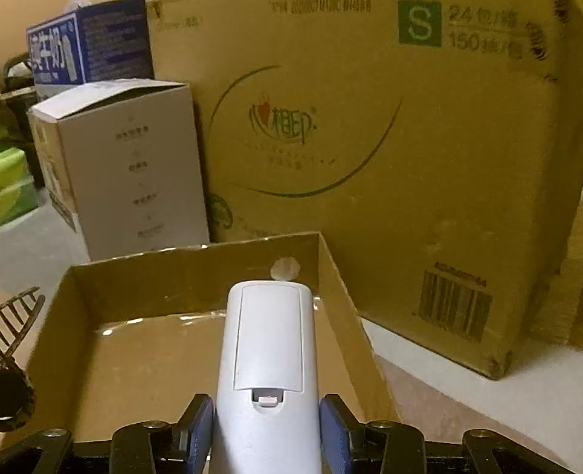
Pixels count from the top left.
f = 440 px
(1) Estimate depth: pixel [518, 162].
Solution: 233 mm
(2) So how far away from us is pixel [57, 232] in this picture?
Solution: 538 mm
(3) what is distance of pixel [387, 119] to the camera
Solution: 283 mm
(4) Quick one: depth of pixel [123, 383]?
Solution: 309 mm
(5) Does pixel [382, 124] lie farther from the camera than pixel [241, 201]?
Solution: no
(6) Estimate the camera's range to pixel [275, 467].
Solution: 117 mm
